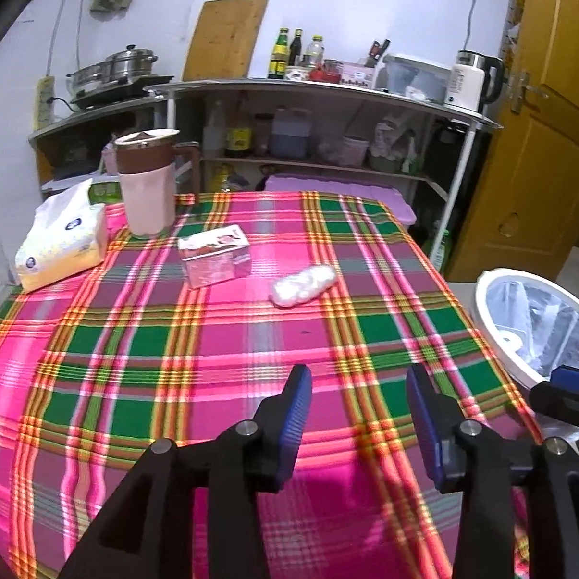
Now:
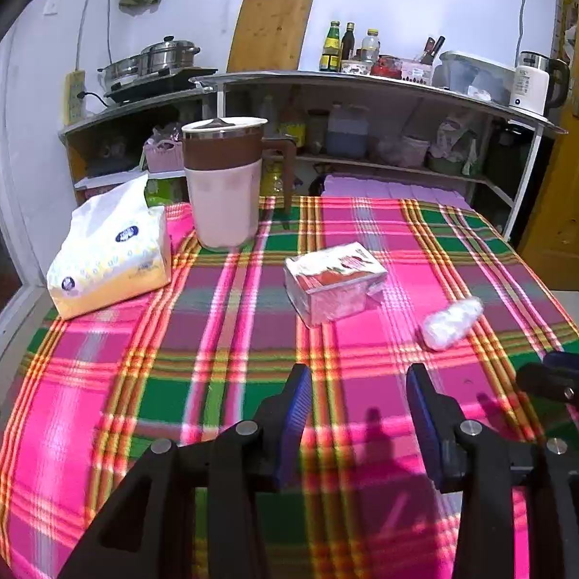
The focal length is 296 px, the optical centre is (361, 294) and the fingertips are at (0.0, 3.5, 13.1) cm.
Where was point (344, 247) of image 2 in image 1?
[224, 228]
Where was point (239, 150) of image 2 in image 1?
[155, 156]
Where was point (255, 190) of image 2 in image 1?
[170, 189]
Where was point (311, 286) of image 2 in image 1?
[188, 256]
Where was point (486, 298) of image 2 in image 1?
[354, 269]
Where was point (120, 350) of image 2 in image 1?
[63, 309]
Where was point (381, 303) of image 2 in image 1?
[250, 273]
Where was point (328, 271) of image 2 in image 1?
[207, 246]
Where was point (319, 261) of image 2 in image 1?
[202, 239]
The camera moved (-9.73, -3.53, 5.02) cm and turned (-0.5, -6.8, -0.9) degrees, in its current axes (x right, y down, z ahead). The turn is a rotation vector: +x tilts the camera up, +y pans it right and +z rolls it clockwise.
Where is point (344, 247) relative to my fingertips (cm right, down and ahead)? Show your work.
In image 1: (224, 228)
Lens distortion: too large to triangulate
Depth by eye: about 25.9 cm
Right of the camera = (x - centre x) * depth / focal length = (344 - 361) * 25.9 / 296 = -1.5 cm
Down from the camera = (y - centre y) * depth / focal length = (247 - 294) * 25.9 / 296 = -4.1 cm
Offset = (right, down, depth) - fingertips = (-1.5, -4.1, 25.9) - (0.0, 3.5, 13.1) = (-1.5, -7.6, 12.8) cm
Between the fingers? no
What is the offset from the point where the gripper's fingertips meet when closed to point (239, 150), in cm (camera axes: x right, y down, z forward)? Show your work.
In image 1: (155, 156)
Lens distortion: too large to triangulate
Depth by eye: about 23.5 cm
Right of the camera: about -11.4 cm
Down from the camera: about -13.4 cm
Offset = (right, down, depth) - fingertips = (-11.4, -13.4, 23.5) - (0.0, 3.5, 13.1) = (-11.4, -16.9, 10.4) cm
Between the fingers? no
